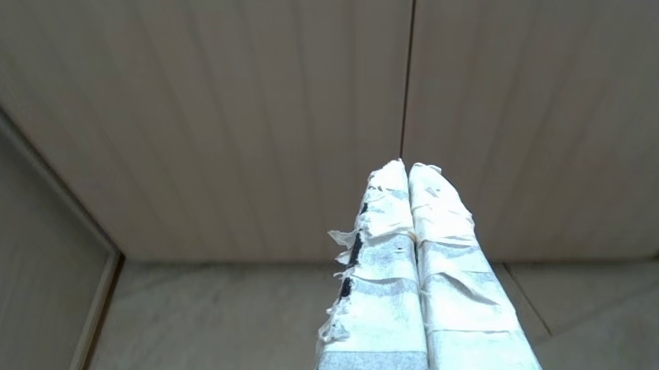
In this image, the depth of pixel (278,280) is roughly 0.838 m.
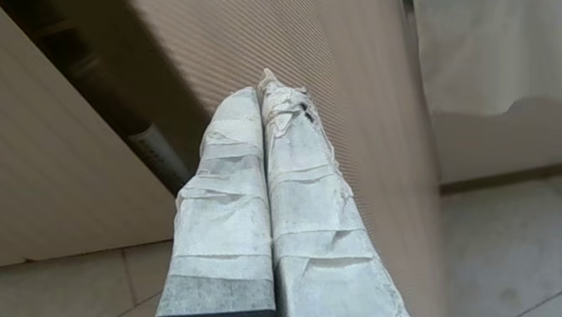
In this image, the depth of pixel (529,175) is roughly 0.938 m.
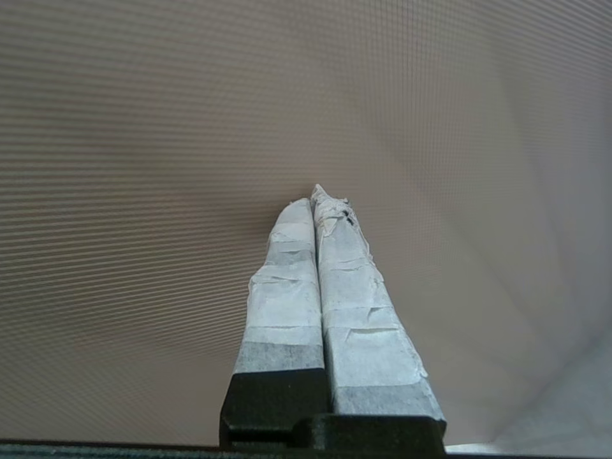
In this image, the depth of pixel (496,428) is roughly 0.659 m.
